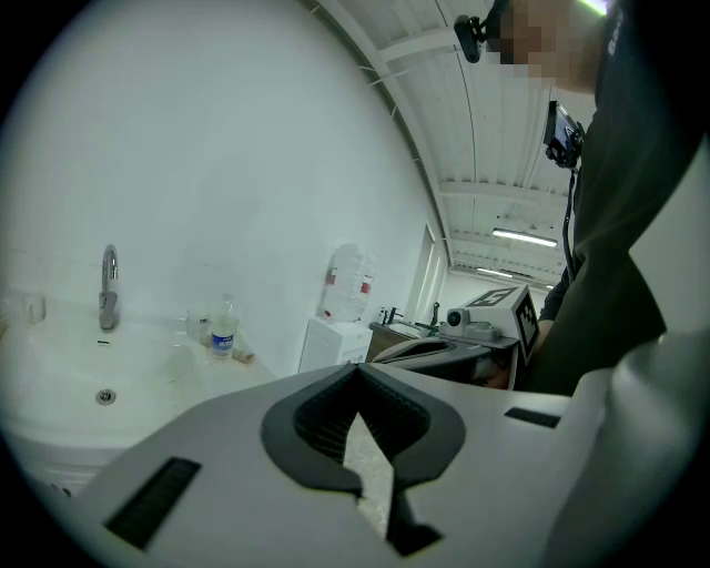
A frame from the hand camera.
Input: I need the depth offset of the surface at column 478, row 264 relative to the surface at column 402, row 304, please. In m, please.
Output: 1.80 meters.
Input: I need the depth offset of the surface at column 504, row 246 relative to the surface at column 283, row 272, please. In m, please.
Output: 2.26 meters.
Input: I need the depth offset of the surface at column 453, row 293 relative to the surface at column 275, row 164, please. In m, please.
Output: 3.89 meters.
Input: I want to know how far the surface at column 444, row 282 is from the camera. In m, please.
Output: 4.70 meters.
